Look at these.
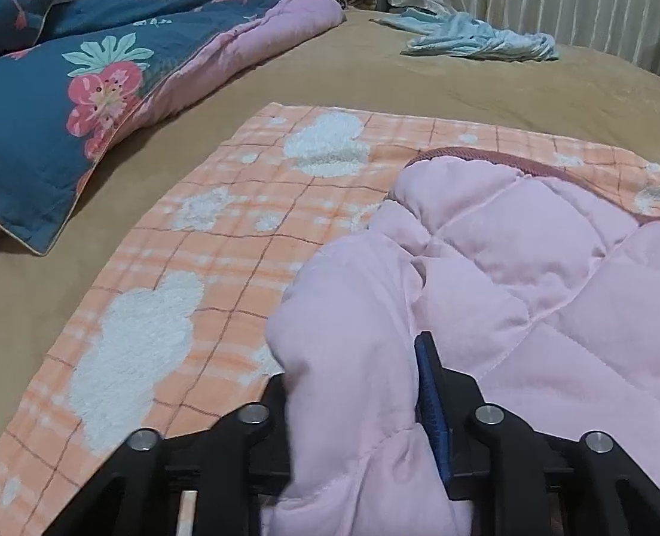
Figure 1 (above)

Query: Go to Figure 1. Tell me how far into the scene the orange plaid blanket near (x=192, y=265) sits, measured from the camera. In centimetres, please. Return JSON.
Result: {"result_cm": 28}
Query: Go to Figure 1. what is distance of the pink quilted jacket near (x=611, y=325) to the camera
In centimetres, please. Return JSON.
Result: {"result_cm": 11}
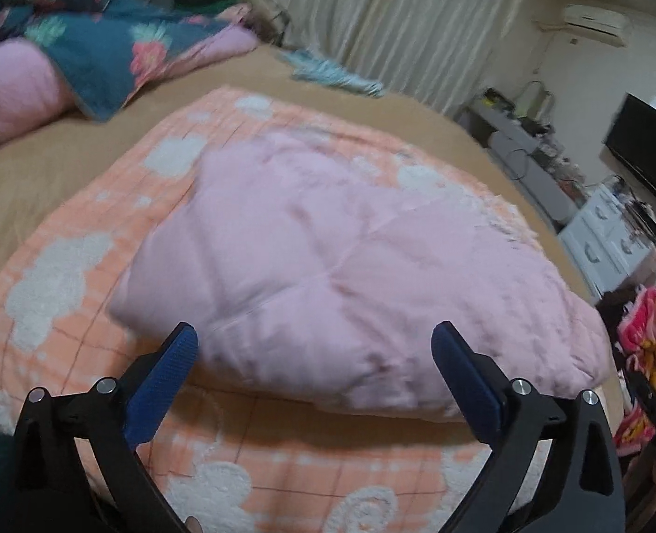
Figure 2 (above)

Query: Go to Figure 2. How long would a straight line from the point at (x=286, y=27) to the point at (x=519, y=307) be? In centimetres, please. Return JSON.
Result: {"result_cm": 279}
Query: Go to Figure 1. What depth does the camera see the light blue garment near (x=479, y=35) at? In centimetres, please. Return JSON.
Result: {"result_cm": 72}
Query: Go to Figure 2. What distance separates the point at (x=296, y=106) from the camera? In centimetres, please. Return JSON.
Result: {"result_cm": 67}
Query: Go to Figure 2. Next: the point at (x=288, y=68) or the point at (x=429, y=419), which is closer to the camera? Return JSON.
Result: {"result": "point at (x=429, y=419)"}
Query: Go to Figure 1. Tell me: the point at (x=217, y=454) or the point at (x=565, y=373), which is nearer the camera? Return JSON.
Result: {"result": "point at (x=217, y=454)"}
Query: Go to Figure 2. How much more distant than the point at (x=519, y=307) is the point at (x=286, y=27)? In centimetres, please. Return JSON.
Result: {"result_cm": 166}
